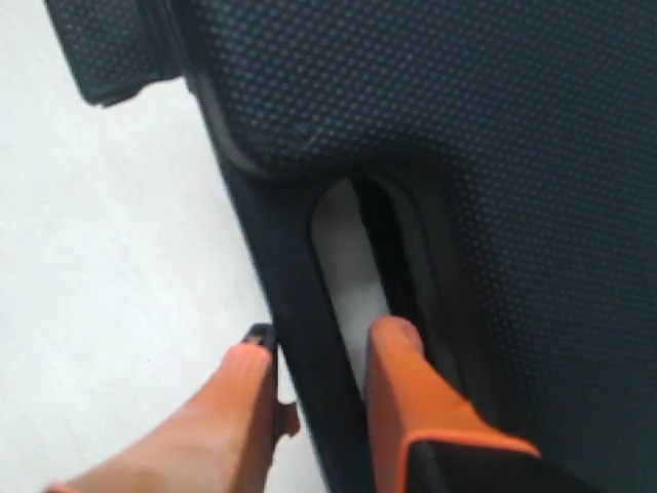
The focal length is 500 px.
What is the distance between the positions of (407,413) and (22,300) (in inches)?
6.90

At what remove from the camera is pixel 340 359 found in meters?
0.113

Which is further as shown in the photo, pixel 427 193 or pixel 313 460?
pixel 313 460

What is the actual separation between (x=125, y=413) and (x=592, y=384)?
0.564ft

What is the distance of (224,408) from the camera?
0.079m

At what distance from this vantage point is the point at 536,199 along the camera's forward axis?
0.364 ft

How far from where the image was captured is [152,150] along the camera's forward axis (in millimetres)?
190

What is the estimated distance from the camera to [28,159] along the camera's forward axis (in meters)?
0.189

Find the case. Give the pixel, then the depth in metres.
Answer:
(493, 135), 0.107 metres

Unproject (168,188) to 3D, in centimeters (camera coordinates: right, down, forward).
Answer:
(-6.0, -1.4, 19.2)

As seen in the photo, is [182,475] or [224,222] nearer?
[182,475]

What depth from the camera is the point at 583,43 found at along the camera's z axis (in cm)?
10.9

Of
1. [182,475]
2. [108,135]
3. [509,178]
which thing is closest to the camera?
[182,475]

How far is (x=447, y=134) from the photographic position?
10.4 cm

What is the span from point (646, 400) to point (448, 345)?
5.1 centimetres

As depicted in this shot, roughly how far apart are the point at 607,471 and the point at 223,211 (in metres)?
0.145

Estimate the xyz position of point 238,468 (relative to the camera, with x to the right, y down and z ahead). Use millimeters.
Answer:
(-12, 33, 69)

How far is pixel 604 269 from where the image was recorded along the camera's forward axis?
117 millimetres
